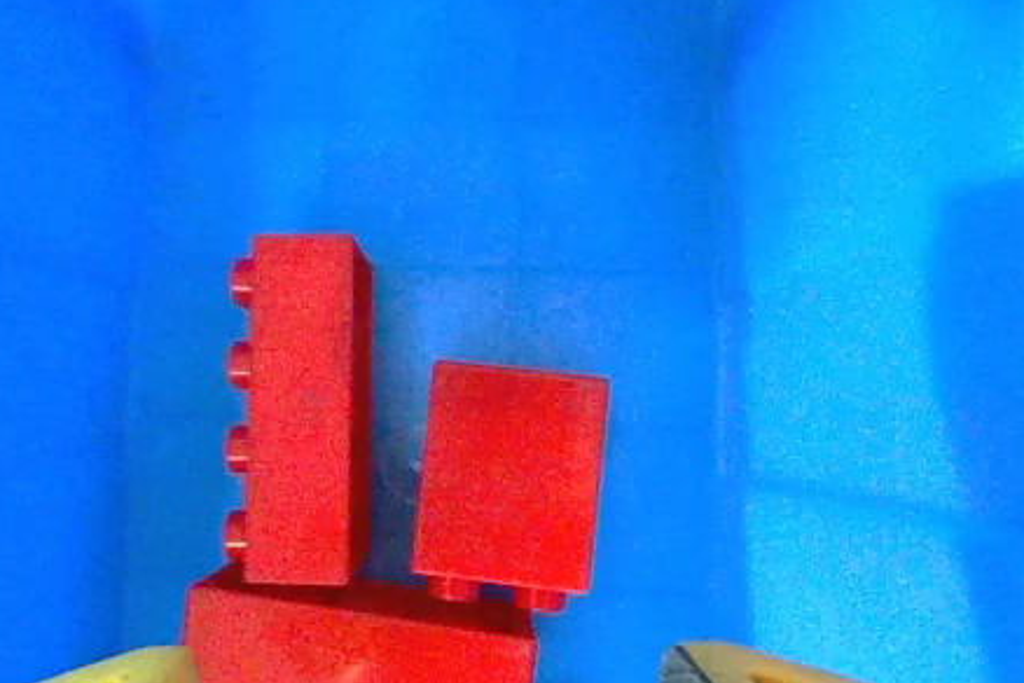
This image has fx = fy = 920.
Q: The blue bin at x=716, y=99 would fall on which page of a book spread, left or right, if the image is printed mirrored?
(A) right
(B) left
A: B
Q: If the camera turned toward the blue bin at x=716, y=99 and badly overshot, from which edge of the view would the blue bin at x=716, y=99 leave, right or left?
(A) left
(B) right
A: A
